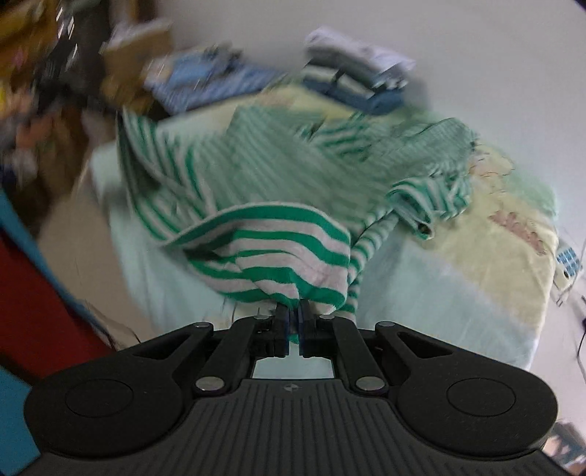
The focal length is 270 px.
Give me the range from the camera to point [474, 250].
Approximately 30.4 cm.
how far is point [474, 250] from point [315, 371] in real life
Approximately 25.9 cm.
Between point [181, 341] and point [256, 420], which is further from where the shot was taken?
Point [181, 341].
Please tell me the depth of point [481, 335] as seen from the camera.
Approximately 22.3 cm.
